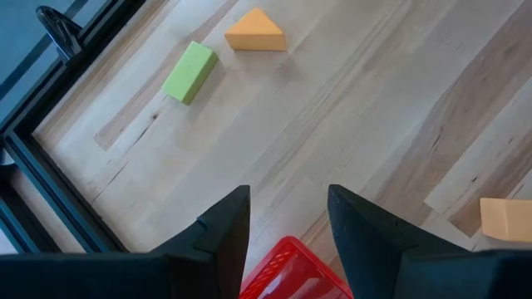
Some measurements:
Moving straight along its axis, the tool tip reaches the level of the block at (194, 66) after 193 mm.
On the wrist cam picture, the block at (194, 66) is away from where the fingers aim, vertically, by 44 mm up.
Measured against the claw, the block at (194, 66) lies left.
